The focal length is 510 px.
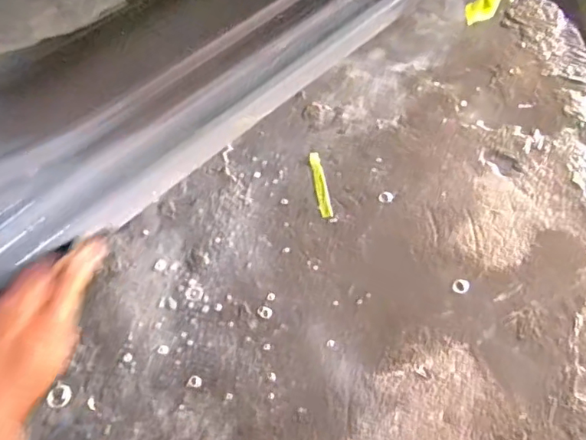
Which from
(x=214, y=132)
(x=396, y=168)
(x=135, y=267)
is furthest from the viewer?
(x=396, y=168)

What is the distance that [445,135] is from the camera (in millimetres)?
839

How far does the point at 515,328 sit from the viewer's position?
666 millimetres

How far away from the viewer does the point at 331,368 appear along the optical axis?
0.649m

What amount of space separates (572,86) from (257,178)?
1.927ft

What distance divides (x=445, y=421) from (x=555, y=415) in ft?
0.431

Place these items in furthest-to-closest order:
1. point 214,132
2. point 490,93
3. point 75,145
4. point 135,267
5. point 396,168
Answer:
point 490,93 → point 396,168 → point 135,267 → point 214,132 → point 75,145

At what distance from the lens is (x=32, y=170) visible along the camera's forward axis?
0.356 m

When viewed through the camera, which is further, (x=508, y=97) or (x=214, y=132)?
(x=508, y=97)

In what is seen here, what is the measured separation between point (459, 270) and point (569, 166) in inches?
10.88

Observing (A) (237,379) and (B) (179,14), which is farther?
(A) (237,379)

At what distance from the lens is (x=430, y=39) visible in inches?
37.58

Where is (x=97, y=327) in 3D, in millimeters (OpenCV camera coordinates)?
(-249, 136, 685)

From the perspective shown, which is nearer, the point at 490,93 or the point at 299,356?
the point at 299,356

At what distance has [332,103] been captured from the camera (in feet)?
2.882

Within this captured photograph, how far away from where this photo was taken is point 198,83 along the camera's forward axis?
0.417 meters

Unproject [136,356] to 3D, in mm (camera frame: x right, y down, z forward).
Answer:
(-193, 167, 665)

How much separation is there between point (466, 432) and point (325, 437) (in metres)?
0.164

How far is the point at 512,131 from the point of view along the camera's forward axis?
2.752 ft

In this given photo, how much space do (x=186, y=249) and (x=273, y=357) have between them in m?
0.200

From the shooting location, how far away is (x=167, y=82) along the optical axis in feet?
1.324

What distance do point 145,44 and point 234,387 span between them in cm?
40.9

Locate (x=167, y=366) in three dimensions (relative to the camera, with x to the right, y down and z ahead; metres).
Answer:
(-0.153, 0.178, 0.657)
